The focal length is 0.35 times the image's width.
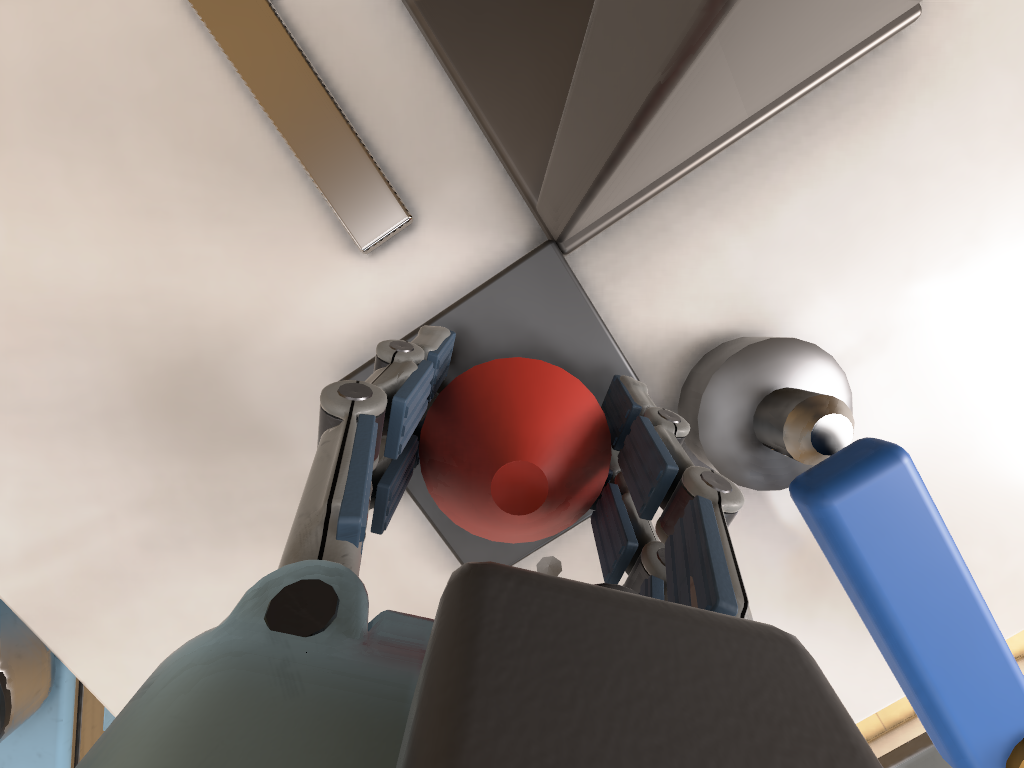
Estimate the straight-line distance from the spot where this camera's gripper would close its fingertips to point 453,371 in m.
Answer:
0.045

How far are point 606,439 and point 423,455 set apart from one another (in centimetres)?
6.3

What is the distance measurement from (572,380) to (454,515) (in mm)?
62

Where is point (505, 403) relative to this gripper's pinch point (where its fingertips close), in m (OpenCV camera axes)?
(-0.005, -0.010, -0.029)

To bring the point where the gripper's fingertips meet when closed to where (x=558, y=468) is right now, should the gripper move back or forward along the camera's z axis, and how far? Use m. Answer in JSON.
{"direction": "back", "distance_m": 0.037}

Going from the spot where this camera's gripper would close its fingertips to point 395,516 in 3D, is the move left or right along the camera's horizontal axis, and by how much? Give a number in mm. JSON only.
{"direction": "left", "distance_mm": 62}

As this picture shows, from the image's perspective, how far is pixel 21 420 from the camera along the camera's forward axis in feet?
0.609

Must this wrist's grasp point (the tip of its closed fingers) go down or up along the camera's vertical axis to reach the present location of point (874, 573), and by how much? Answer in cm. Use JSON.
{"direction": "down", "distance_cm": 4.6}

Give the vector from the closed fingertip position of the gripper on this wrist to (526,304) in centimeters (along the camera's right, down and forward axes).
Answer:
(0.3, -5.1, 2.3)

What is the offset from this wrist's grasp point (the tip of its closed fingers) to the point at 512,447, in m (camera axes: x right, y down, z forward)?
(-0.003, 0.002, -0.039)

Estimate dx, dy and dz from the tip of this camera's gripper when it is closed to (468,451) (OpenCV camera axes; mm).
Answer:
(-16, 4, -33)

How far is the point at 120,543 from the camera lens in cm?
19.6

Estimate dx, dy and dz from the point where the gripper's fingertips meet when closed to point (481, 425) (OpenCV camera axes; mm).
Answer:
(-12, -3, -32)

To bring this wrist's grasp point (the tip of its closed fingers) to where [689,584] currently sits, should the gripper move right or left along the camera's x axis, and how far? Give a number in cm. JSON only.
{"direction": "right", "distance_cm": 3.2}

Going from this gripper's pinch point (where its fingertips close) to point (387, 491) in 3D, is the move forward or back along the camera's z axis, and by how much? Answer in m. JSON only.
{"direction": "back", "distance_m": 0.040}

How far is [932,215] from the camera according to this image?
0.183 m

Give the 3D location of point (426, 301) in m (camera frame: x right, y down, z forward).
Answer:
(-0.040, -0.038, 0.182)

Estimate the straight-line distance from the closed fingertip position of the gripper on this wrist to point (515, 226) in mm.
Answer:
92

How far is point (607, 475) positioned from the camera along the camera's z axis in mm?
140

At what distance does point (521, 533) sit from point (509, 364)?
0.055 meters
